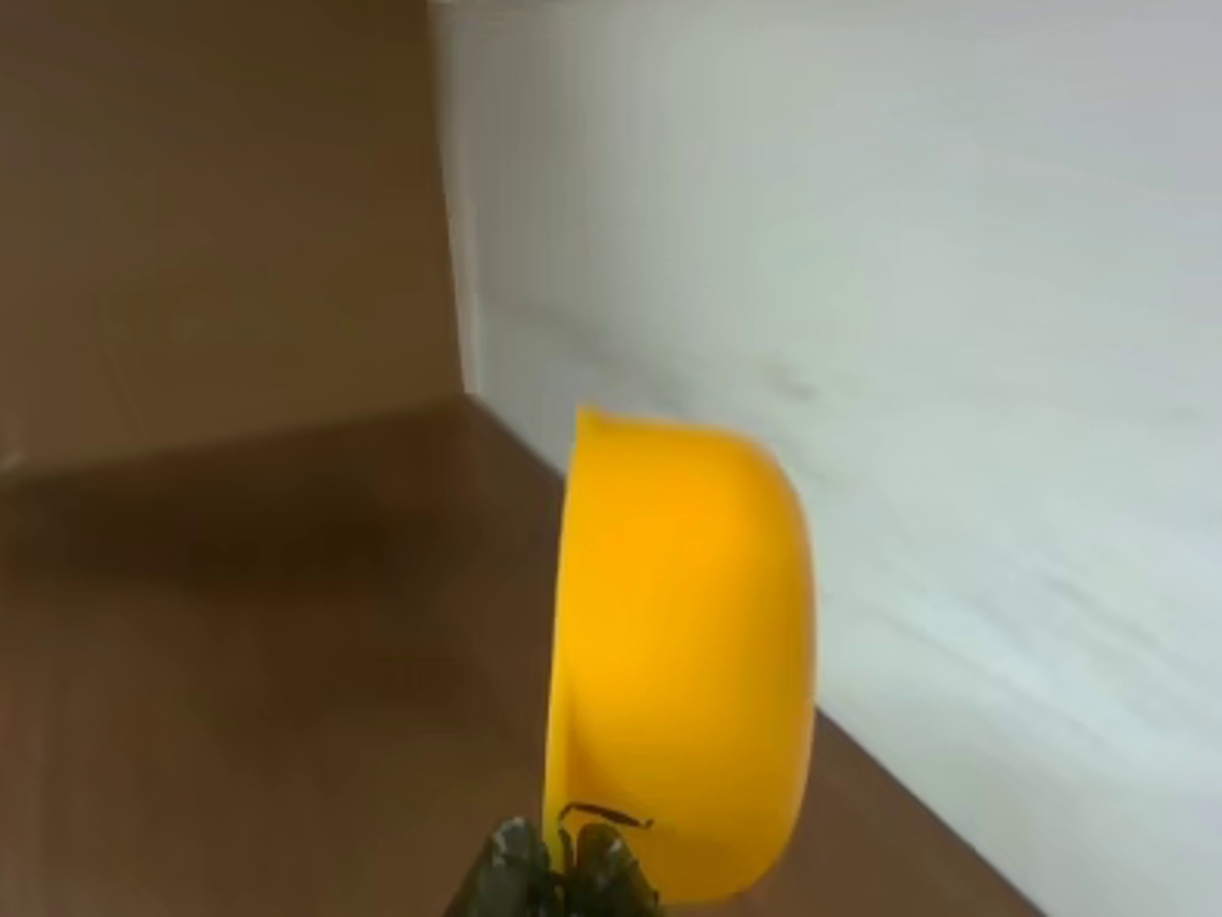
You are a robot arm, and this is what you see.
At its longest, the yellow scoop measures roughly 1.9 inches.
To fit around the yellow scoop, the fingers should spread 1.0 inches.
